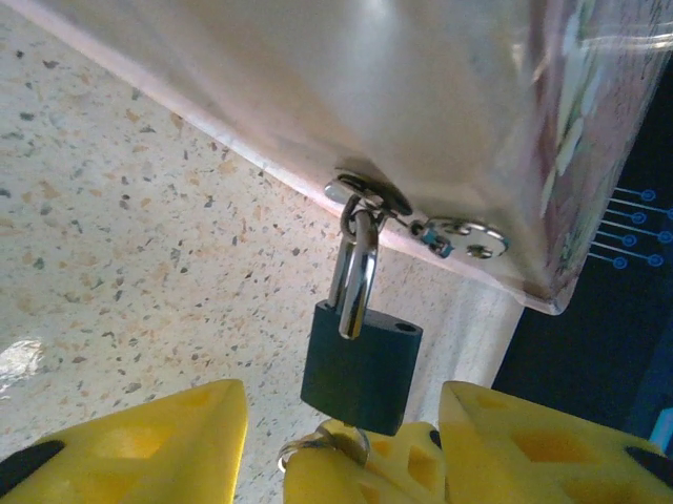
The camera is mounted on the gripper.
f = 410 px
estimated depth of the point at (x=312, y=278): 17.1 cm
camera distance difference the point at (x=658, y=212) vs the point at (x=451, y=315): 26.9 cm
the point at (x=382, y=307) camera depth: 23.1 cm
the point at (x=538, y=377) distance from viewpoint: 63.7 cm
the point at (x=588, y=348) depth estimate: 61.3 cm
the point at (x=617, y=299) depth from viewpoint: 60.7 cm
